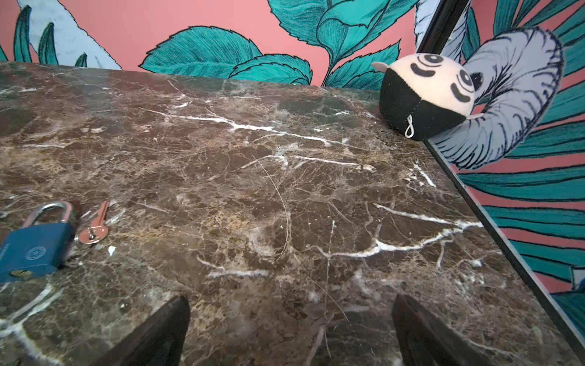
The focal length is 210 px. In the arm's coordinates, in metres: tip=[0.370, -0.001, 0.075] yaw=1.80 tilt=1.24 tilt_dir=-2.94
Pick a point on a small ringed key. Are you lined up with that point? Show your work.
Small ringed key: at (94, 228)
Where the gripper would land if lowered straight down: (279, 339)
Error right in the image ≈ -0.162 m
Error up in the image ≈ 0.074 m
Image right, in the arm's axes = (cos(yaw), sin(yaw)) = (cos(1.80), sin(1.80)) = (-0.227, 0.974)
Image up, in the arm's axes = (-sin(yaw), cos(yaw)) = (-0.974, -0.227)
Move = error right × image right + error up × image up = -0.162 × (-0.227, 0.974) + 0.074 × (-0.974, -0.227) = (-0.035, -0.175) m
Target = tip + move = (0.370, -0.001) + (-0.035, -0.175) = (0.335, -0.176) m
Distance to move = √((-0.035)² + (-0.175)²) = 0.178 m
Lined up (within 0.02 m)? 0.178 ≥ 0.02, so no
